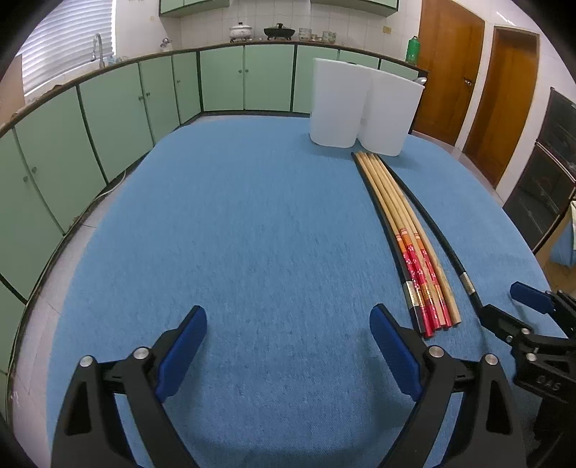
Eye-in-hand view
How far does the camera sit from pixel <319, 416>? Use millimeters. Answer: 88 mm
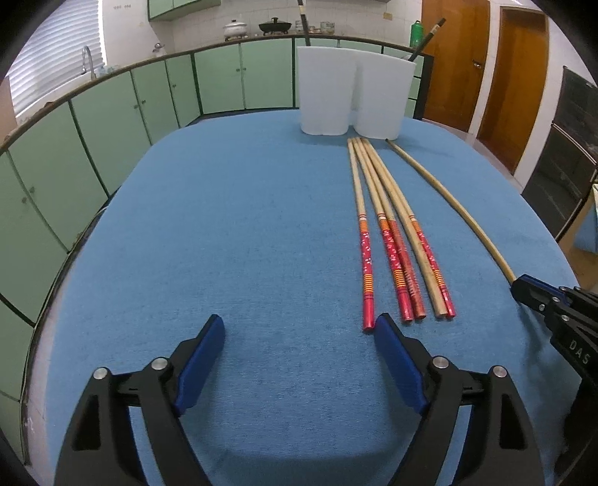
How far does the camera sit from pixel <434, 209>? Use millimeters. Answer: 181 mm
